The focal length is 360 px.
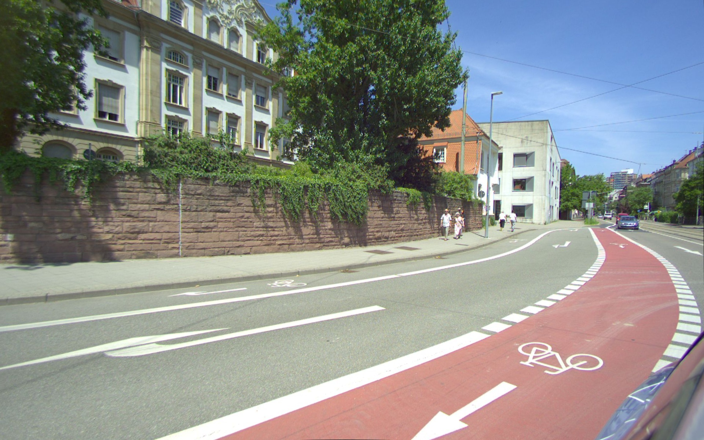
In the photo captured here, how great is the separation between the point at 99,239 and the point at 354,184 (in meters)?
8.53

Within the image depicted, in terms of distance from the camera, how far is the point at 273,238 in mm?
12219

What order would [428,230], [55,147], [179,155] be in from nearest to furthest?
[179,155] < [428,230] < [55,147]

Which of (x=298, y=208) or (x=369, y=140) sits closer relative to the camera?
(x=298, y=208)

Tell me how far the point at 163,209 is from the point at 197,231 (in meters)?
1.10

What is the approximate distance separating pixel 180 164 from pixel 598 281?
11.5 metres

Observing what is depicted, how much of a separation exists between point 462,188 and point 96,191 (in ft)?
71.0

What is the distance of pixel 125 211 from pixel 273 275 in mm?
4526

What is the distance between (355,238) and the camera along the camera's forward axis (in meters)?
14.7

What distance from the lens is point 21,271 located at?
7.97 m

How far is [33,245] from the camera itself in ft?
29.5

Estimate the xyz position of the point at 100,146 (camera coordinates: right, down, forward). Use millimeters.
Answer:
(-17922, -4809, 26411)

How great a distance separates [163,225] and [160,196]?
77cm

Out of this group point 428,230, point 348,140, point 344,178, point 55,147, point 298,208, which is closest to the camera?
point 298,208

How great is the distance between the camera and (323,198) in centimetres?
1343

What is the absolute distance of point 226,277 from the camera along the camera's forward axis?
826 centimetres

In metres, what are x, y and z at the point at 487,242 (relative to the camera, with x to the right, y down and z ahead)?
(7.23, 1.35, 18.82)

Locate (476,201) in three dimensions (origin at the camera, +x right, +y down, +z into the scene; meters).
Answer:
(10.02, -1.05, 28.31)

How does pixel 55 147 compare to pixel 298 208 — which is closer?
pixel 298 208

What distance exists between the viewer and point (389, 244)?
15783 millimetres

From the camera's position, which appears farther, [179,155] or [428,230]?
[428,230]

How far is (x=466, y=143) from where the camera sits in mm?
32368

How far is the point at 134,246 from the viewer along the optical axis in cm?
998
